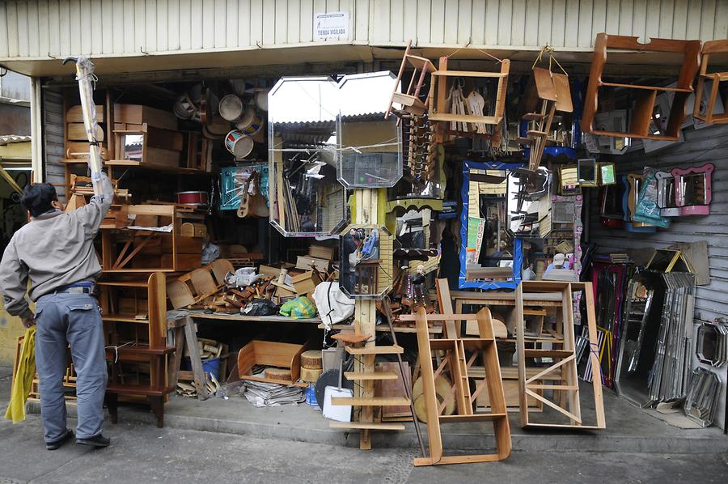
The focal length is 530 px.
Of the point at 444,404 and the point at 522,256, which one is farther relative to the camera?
the point at 522,256

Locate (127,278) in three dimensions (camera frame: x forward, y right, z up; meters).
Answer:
(6.22, -2.77, -0.42)

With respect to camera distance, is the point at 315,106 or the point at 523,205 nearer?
the point at 315,106

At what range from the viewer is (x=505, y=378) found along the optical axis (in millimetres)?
5797

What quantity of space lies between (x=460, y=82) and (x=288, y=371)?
3820mm

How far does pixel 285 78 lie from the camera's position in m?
5.40

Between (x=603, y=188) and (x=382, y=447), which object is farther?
(x=603, y=188)

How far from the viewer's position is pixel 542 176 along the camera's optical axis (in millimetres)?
6477

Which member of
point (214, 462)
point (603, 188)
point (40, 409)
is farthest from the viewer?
point (603, 188)

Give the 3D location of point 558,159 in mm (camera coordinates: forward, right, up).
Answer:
(6523, 2386, 1017)

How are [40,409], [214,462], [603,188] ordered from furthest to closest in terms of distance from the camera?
[603,188] > [40,409] > [214,462]

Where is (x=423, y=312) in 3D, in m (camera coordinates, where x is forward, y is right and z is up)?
(5.00, 0.56, -0.66)

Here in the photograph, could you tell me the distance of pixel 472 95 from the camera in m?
5.45

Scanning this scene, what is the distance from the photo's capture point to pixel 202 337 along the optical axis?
23.2 feet

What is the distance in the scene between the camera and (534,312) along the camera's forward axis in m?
5.95

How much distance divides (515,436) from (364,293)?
6.50 feet

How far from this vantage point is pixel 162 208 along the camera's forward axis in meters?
6.28

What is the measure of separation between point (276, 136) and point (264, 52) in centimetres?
83

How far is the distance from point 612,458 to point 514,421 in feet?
3.15

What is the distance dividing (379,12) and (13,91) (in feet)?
21.9

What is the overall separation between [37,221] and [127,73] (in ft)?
7.22

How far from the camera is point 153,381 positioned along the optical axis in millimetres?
5461

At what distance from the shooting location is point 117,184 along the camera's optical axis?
6.53 metres
